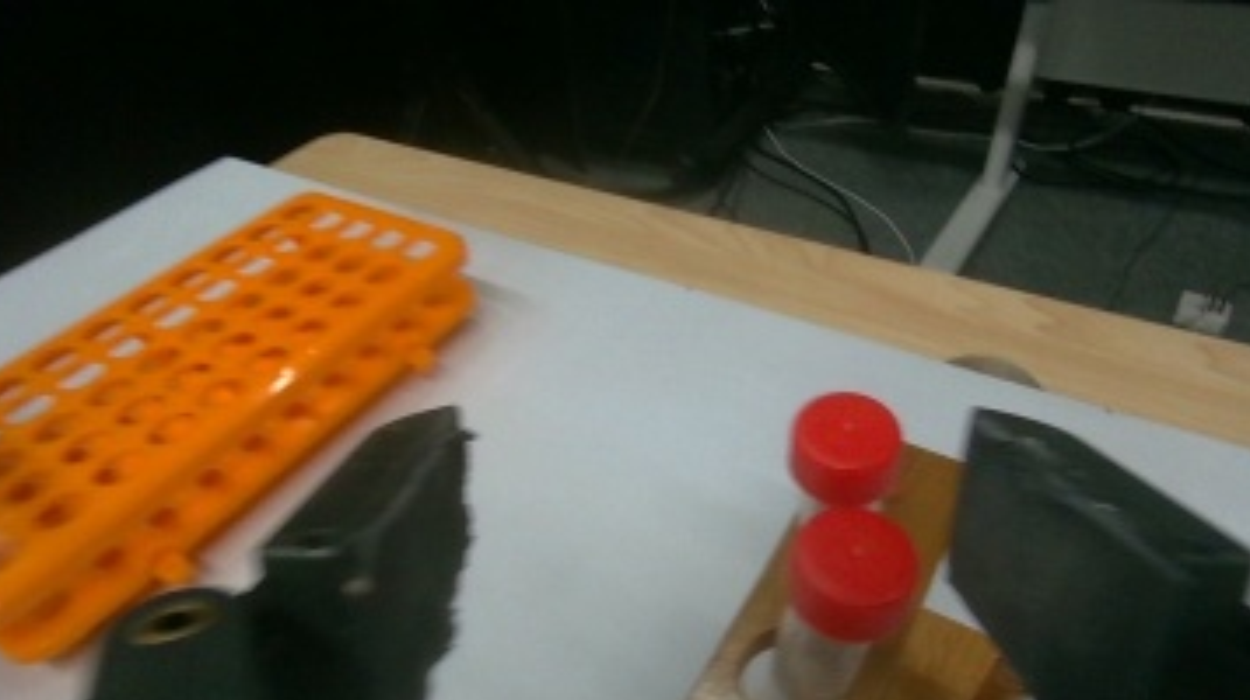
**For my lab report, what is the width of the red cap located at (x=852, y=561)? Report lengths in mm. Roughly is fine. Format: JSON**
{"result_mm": 20}

